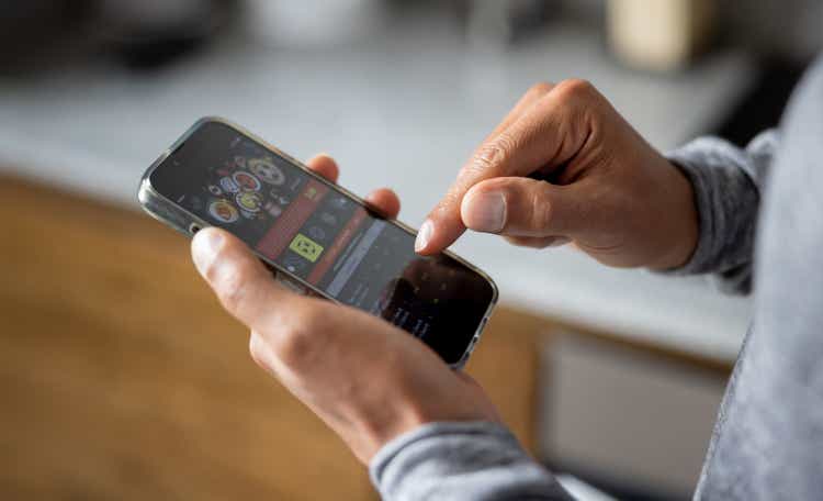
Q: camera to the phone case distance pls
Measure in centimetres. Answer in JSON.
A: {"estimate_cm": 53.8}
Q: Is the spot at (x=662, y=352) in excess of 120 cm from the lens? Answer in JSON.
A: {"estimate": false}
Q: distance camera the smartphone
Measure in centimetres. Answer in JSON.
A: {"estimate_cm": 55.7}
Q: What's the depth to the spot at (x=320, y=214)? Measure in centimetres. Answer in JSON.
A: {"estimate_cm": 56.5}
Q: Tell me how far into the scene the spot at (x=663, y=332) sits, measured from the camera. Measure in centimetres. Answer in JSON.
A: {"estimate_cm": 70.1}
